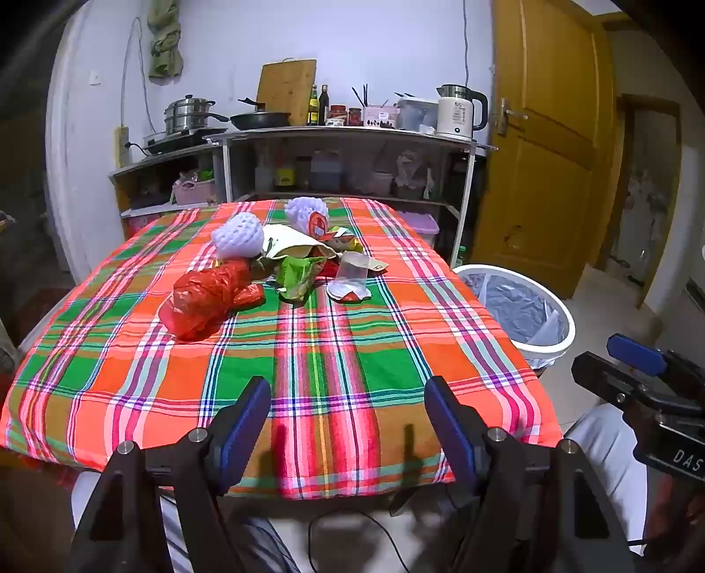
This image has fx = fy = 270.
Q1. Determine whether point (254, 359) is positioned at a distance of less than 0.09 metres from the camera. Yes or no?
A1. No.

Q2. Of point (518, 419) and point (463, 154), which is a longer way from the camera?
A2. Point (463, 154).

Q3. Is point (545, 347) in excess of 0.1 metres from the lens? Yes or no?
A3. Yes.

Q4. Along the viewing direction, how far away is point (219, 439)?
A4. ~0.072 metres.

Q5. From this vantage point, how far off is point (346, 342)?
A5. ~0.226 metres.

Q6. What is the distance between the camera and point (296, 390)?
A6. ~0.181 metres.

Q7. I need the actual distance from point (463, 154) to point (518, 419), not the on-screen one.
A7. ~1.463 metres.

